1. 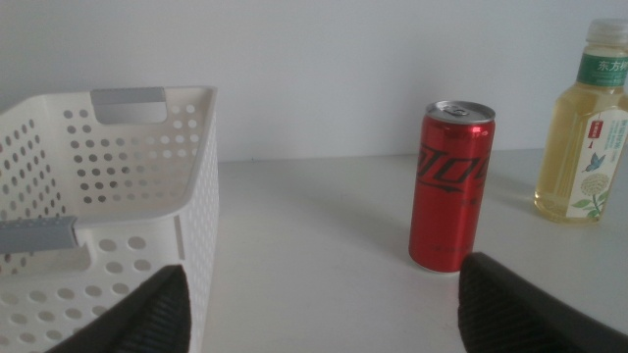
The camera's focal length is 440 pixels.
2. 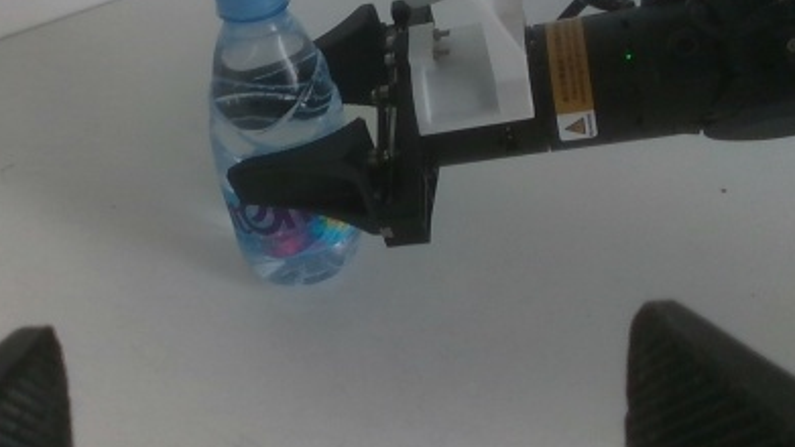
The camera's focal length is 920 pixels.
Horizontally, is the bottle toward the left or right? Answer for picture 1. right
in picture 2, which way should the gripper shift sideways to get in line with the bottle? left
